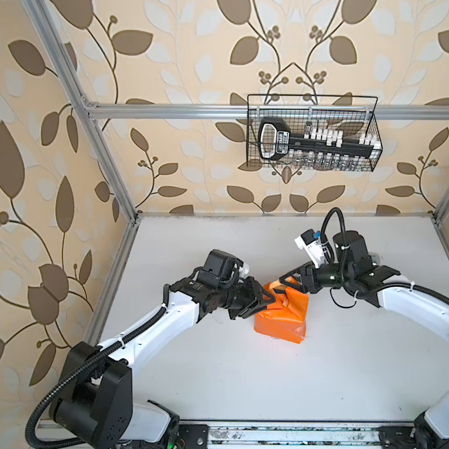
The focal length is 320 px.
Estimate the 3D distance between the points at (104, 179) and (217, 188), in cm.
37.8
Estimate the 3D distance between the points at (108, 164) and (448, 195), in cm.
118.7
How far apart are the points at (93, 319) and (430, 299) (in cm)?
96.0
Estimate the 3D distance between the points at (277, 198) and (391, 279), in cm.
65.7
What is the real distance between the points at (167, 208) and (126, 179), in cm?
18.1
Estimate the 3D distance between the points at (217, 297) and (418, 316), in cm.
37.8
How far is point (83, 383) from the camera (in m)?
0.471
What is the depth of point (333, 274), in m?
0.741
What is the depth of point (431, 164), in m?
1.085
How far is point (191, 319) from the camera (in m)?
0.583
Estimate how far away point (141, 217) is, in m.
1.247
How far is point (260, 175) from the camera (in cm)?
112.8
